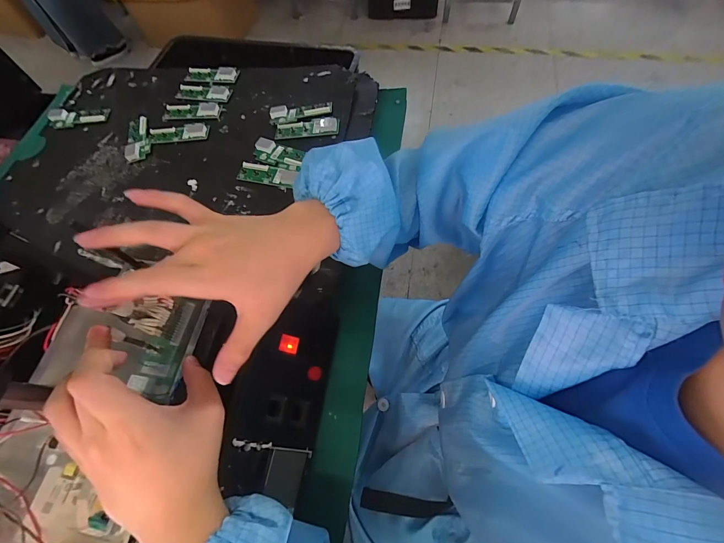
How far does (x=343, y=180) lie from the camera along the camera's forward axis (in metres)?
0.266

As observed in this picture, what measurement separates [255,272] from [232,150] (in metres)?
0.353

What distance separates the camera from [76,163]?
0.540 m

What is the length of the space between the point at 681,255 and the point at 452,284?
3.390ft

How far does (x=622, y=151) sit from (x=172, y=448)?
33.9 cm

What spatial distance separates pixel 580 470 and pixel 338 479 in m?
0.240

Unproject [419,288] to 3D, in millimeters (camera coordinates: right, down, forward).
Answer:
(206, 63, 1192)

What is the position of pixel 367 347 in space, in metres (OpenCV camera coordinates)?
(0.007, 0.088, 0.385)

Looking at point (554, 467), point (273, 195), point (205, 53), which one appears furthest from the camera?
point (205, 53)

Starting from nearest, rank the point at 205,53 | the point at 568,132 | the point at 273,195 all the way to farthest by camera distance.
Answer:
the point at 568,132 < the point at 273,195 < the point at 205,53

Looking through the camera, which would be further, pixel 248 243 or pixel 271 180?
pixel 271 180

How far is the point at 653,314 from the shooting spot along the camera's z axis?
6.48 inches

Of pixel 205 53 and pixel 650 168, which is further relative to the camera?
pixel 205 53

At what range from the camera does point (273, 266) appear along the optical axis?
10.04 inches

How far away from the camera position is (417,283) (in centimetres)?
118.9

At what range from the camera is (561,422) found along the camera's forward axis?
0.185 m

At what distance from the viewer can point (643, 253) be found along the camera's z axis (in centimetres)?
17.1

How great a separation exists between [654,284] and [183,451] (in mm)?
291

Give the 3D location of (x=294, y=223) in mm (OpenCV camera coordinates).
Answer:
(-54, -38, 263)

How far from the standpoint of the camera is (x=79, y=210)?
0.496 m

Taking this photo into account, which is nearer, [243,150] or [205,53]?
[243,150]

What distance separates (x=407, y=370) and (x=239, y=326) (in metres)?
0.369

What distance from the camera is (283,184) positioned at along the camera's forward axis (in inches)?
18.51
